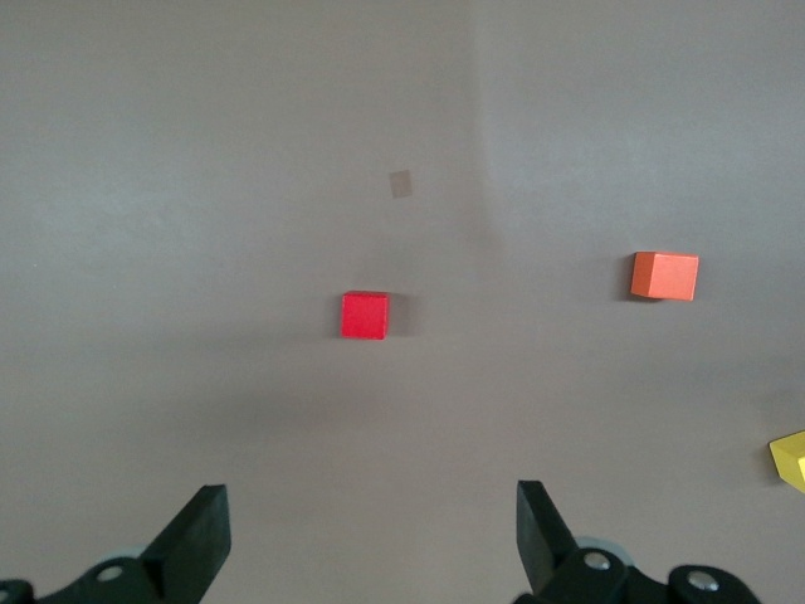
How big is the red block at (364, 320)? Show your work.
Physical size ≈ 5.0 cm
Edge pixels: (364, 337), (366, 292)
Size in pixels = √((366 - 364)² + (337 - 292)²) = 45 px
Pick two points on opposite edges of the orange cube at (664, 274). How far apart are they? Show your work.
Physical size ≈ 5.0 cm
Edge pixels: (662, 299), (667, 252)
Size in pixels = √((667 - 662)² + (299 - 252)²) = 47 px
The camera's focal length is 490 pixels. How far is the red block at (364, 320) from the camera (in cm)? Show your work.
Depth = focal length · physical size / size in pixels = 490 · 5.0 / 45 = 54.4 cm
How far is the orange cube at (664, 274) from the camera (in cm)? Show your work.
Depth = focal length · physical size / size in pixels = 490 · 5.0 / 47 = 52.1 cm
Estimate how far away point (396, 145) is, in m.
0.56
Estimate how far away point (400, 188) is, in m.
0.56
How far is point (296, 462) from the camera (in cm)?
61.0
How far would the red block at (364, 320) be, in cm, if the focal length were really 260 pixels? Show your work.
Depth = focal length · physical size / size in pixels = 260 · 5.0 / 45 = 28.9 cm
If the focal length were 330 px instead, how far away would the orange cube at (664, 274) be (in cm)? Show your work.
Depth = focal length · physical size / size in pixels = 330 · 5.0 / 47 = 35.1 cm
